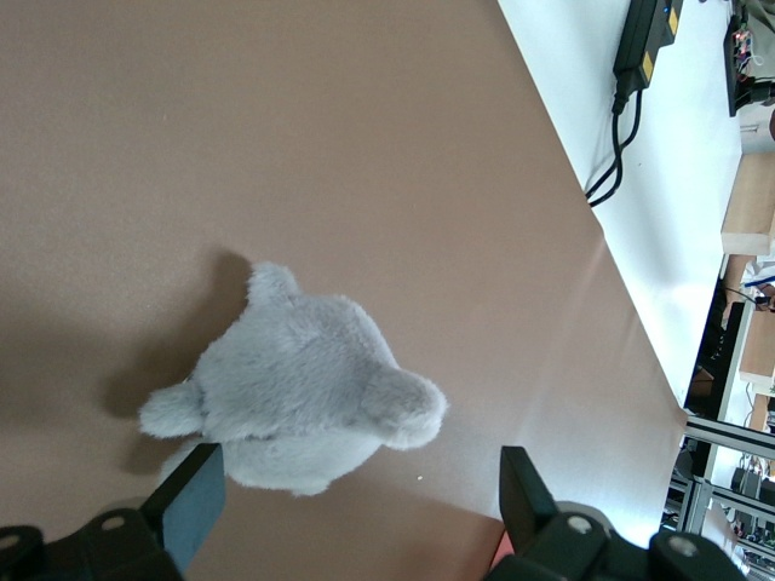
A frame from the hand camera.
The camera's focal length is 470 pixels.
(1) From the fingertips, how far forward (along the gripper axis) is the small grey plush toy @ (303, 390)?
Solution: 0.031 m
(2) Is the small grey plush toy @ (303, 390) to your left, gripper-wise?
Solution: yes
